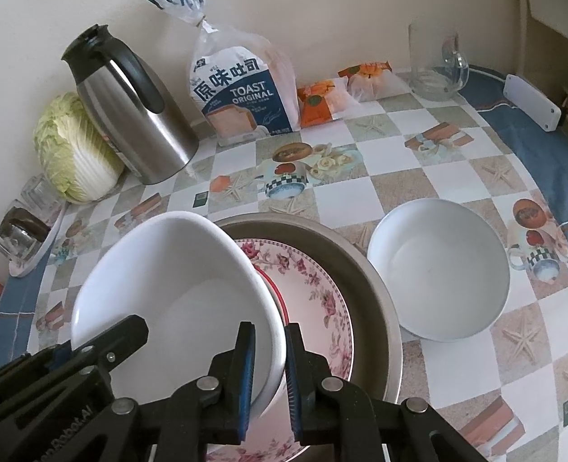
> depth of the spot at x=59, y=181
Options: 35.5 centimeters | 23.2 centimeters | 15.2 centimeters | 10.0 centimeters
35.5 centimeters
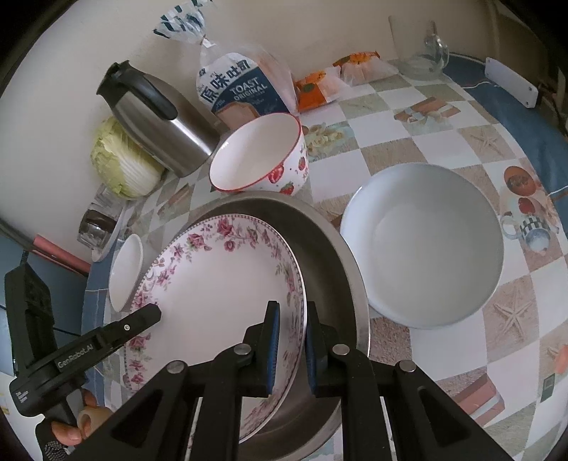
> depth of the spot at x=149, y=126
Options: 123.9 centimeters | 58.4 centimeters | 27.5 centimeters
27.5 centimeters
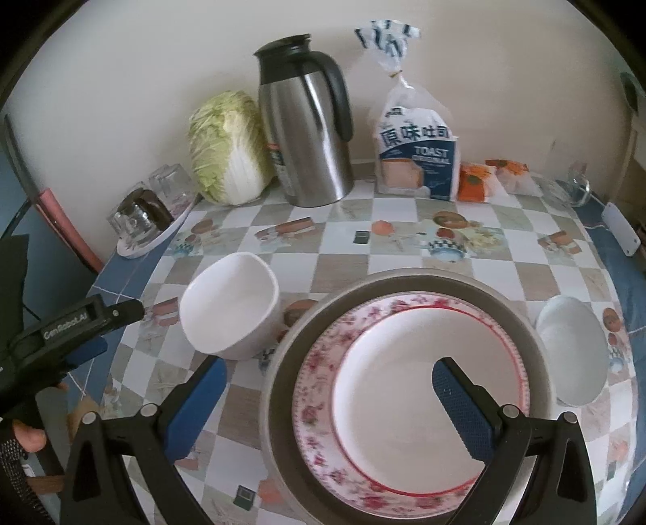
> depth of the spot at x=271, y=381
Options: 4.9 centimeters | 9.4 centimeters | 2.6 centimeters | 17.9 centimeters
17.9 centimeters
